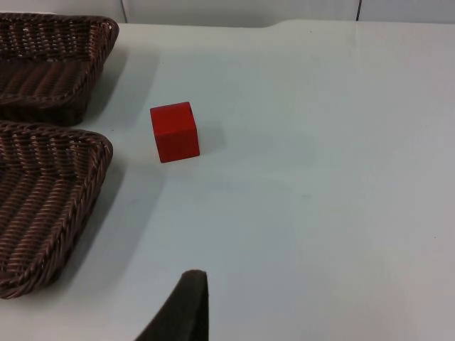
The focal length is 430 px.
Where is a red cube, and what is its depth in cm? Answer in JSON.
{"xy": [173, 132], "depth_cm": 49.6}
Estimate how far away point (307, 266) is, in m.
0.427
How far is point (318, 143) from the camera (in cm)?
53.6
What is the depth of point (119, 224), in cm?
47.2
